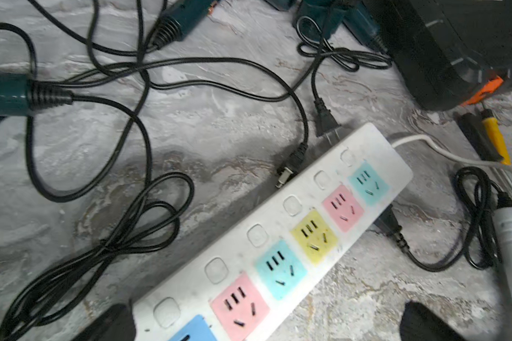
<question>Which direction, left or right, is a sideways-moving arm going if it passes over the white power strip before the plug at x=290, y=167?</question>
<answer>Right</answer>
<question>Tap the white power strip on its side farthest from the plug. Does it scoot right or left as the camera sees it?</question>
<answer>Right</answer>
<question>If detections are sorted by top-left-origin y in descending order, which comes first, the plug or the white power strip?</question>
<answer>The white power strip</answer>
